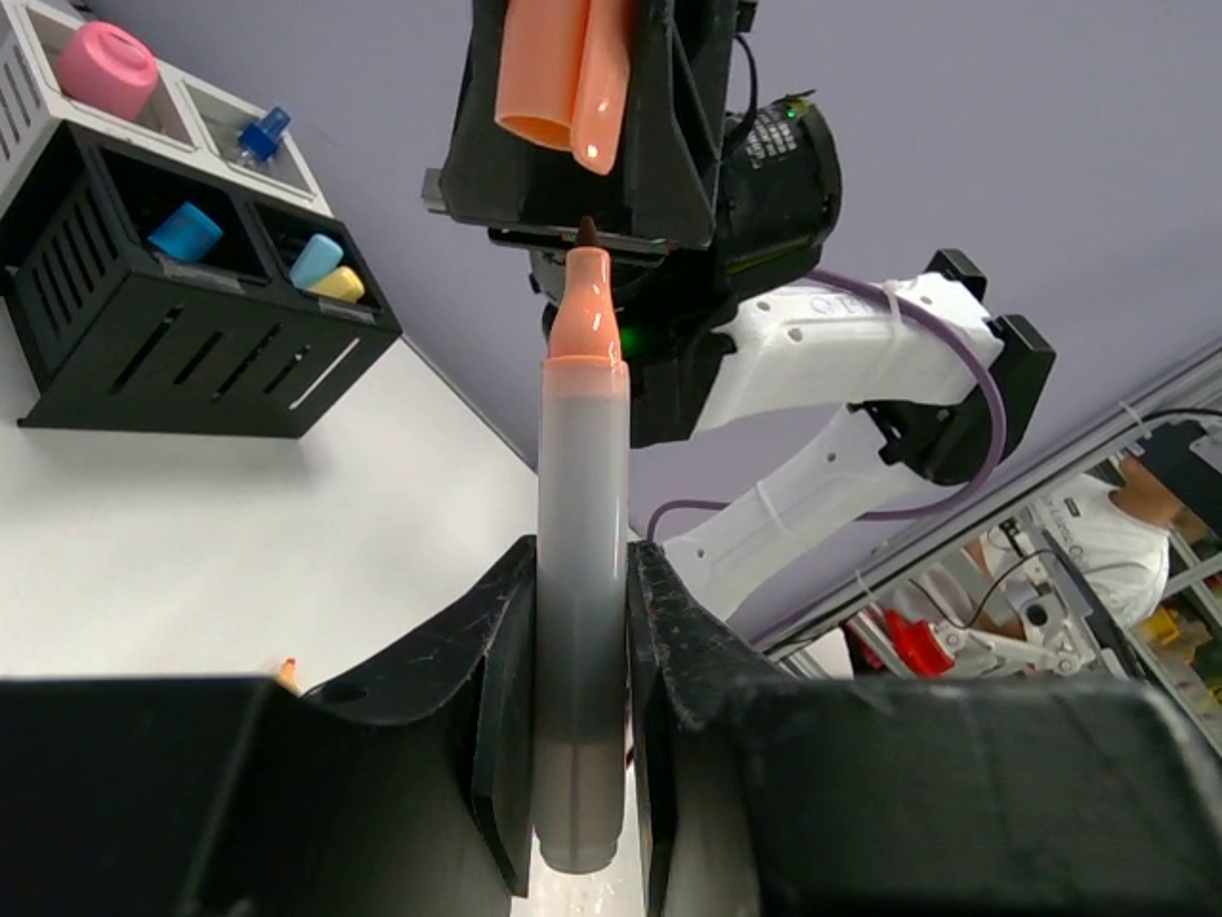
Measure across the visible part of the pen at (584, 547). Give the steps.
Physical size ~ 1.3 cm
Edges: (539, 546), (625, 548)
Apparent size = sqrt((625 - 539)**2 + (548 - 546)**2) = 86 px
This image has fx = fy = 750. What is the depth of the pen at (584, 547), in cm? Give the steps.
Depth = focal length * physical size / apparent size = 750 * 1.3 / 86 = 11.3 cm
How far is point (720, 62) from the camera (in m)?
0.201
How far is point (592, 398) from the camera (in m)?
0.115
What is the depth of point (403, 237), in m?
0.794
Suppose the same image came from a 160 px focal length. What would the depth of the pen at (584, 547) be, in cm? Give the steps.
Depth = focal length * physical size / apparent size = 160 * 1.3 / 86 = 2.4 cm
